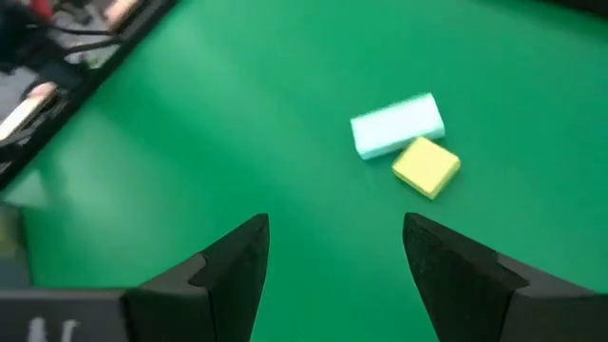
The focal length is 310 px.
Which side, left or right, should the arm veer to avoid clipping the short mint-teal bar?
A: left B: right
A
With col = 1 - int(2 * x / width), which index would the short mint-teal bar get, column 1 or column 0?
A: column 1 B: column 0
B
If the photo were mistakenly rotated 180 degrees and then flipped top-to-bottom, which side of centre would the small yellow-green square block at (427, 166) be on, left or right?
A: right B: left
B
